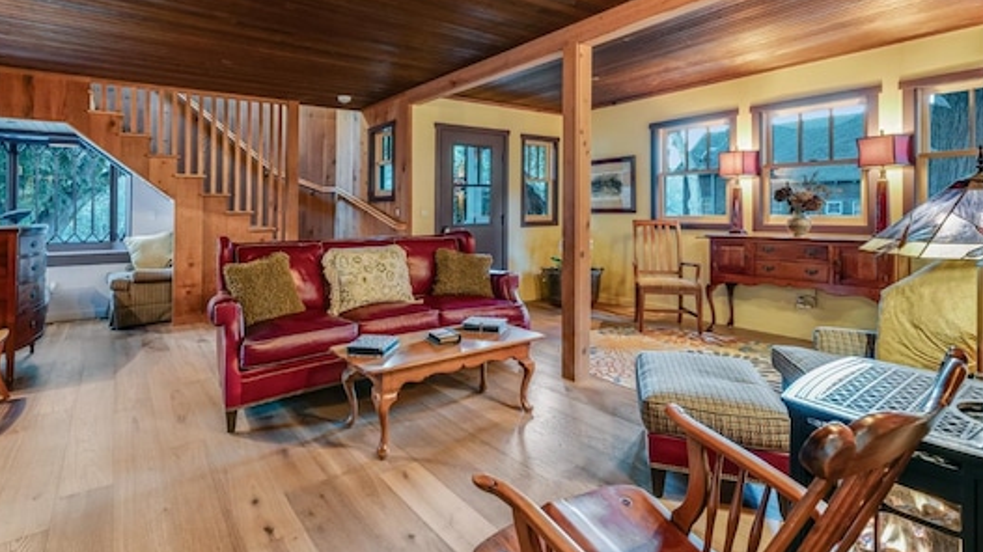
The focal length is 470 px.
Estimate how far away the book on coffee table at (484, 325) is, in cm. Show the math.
Endpoints: (461, 323), (507, 326)
Real span ≈ 28.4 cm
Span in pixels = √((507 - 461)² + (326 - 323)²) = 46 px
Depth = focal length · real span / span in pixels = 470 · 28.4 / 46 = 290.2 cm
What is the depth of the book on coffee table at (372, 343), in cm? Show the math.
Endpoints: (348, 344), (398, 345)
Real span ≈ 27.3 cm
Span in pixels = √((398 - 348)² + (345 - 344)²) = 50 px
Depth = focal length · real span / span in pixels = 470 · 27.3 / 50 = 256.6 cm
